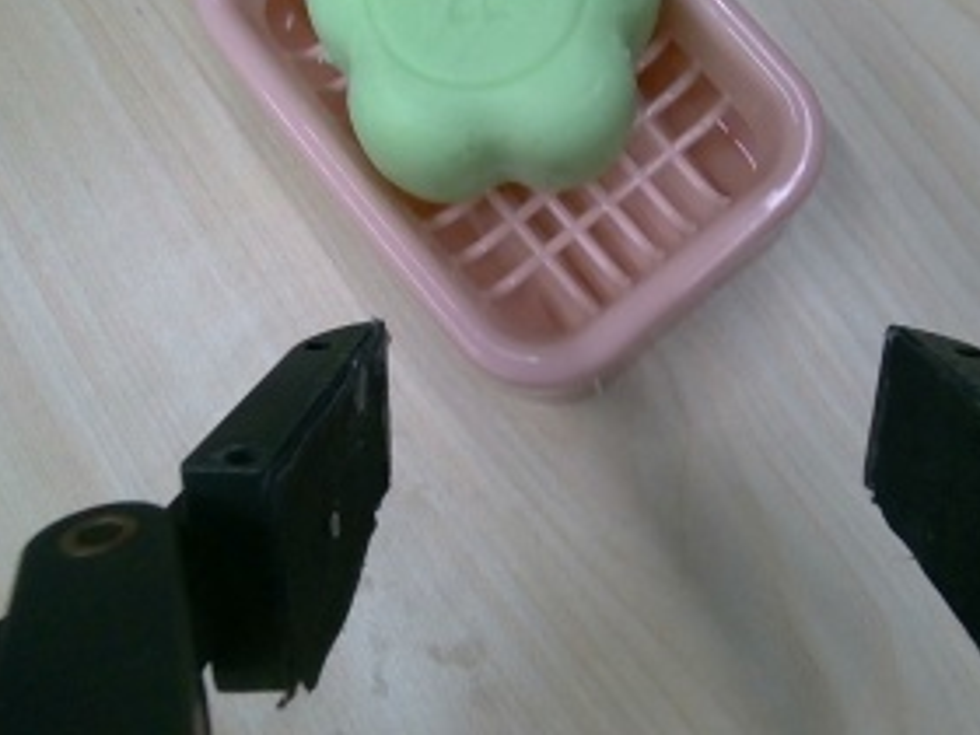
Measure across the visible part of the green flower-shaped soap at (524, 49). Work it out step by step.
Real span ≈ 5.9 cm
Opposite edges: (323, 49), (642, 49)
Span in the image = 642 - 323 = 319 px
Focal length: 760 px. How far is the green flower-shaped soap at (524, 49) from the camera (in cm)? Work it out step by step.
Distance = focal length · real span / span in the image = 760 · 5.9 / 319 = 14.1 cm
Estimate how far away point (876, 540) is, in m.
0.165
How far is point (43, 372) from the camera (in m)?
0.177
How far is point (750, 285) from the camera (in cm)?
17.3
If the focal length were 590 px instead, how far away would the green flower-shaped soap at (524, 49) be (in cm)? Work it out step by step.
Distance = focal length · real span / span in the image = 590 · 5.9 / 319 = 10.9 cm
